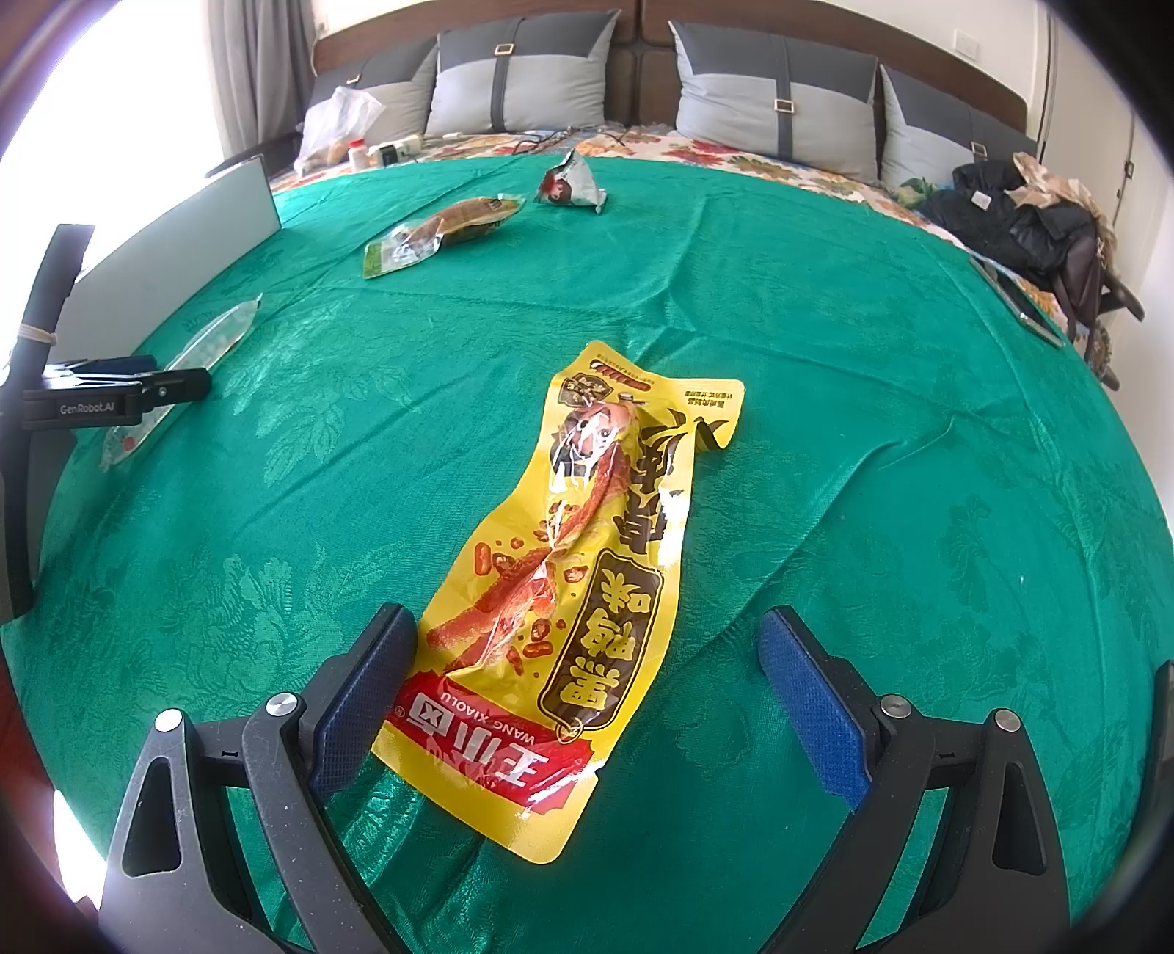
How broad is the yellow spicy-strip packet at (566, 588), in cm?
5.8 cm
